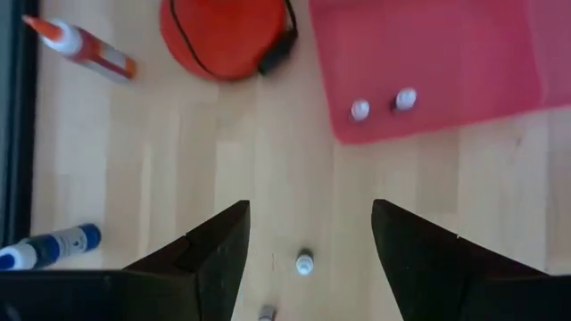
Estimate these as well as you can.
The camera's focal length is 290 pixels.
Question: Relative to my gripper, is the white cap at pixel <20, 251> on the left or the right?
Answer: Left

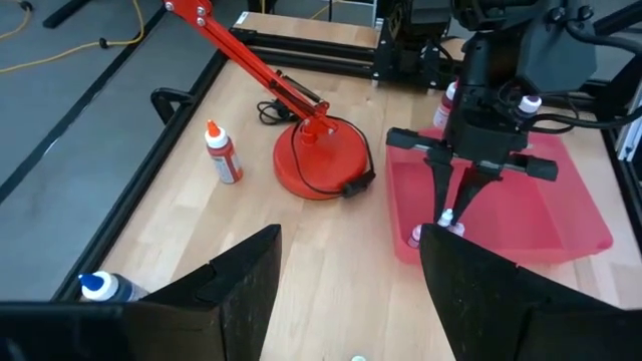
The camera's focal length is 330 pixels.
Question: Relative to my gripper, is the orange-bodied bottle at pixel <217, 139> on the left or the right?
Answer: Left

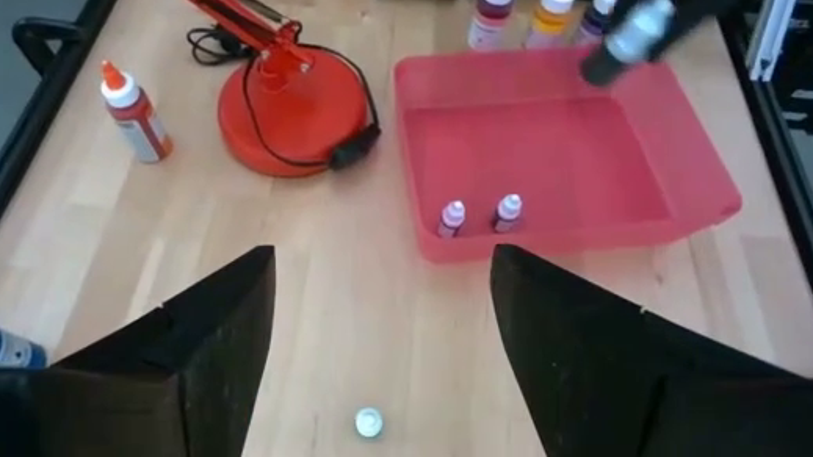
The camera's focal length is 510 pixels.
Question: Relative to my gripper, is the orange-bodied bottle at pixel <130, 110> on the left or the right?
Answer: Left

